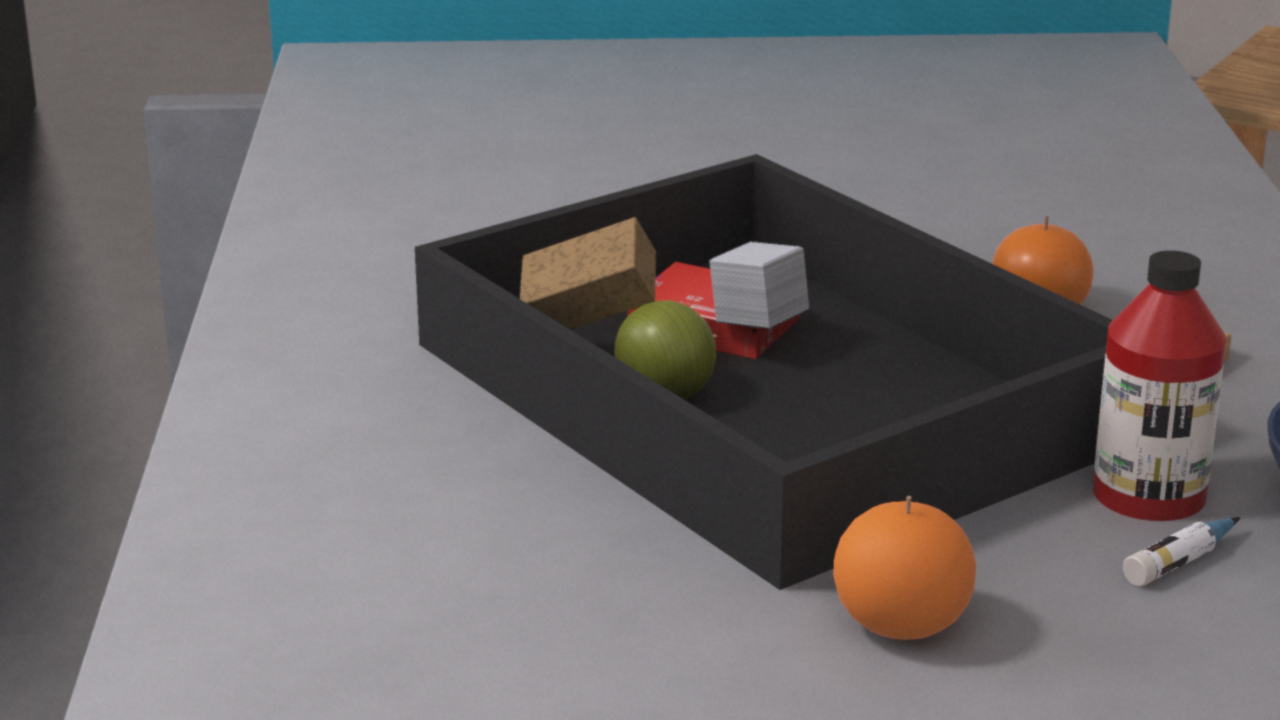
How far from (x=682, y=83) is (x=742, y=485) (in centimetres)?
84.7

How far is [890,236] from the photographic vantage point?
1.60m

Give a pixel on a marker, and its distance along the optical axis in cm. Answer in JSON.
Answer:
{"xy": [1175, 551], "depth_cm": 132.0}

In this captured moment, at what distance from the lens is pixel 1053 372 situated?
1395mm

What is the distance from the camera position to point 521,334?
1480 mm

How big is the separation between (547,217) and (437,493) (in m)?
0.28

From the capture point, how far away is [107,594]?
4.293 ft

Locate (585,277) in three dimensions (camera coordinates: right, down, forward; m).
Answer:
(-0.036, -0.054, 1.498)

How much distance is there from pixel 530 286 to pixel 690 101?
57.9 cm

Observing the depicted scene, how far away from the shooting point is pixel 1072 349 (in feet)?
4.87

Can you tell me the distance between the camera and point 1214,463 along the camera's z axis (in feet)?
4.75

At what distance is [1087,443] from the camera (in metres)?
1.44

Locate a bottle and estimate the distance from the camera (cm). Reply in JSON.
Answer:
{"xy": [1160, 397], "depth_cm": 134.6}

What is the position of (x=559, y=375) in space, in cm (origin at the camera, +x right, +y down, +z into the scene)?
(-5.1, 1.0, 145.3)

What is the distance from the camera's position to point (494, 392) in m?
1.53

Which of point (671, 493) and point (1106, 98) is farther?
point (1106, 98)

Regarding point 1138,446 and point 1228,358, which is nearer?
point 1138,446

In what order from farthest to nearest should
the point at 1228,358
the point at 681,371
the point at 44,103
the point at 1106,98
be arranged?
the point at 44,103, the point at 1106,98, the point at 1228,358, the point at 681,371

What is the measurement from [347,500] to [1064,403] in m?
0.45
